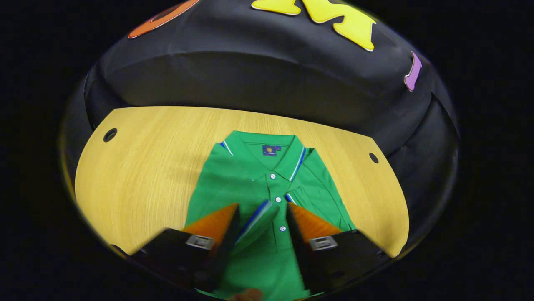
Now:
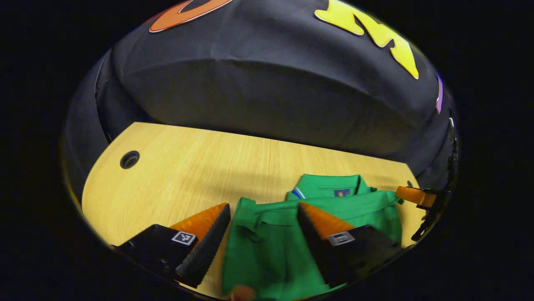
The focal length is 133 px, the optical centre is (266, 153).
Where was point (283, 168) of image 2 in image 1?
[219, 128]
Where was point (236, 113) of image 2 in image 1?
[189, 92]
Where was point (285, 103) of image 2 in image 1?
[223, 79]
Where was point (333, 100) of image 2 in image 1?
[264, 71]
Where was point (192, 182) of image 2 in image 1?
[153, 142]
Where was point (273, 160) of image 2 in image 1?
[212, 123]
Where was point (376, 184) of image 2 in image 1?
[319, 146]
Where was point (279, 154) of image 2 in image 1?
[219, 118]
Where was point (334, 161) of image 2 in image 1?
[271, 124]
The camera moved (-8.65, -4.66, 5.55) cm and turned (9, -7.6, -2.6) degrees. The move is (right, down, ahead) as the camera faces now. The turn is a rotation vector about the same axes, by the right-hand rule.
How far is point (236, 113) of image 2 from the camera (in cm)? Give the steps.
Match in image 1: (189, 92)
Lens distortion: too large to triangulate
Depth ≈ 24.4 cm
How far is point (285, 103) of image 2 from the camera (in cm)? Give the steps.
Match in image 1: (223, 79)
Lens distortion: too large to triangulate
Depth ≈ 22.1 cm
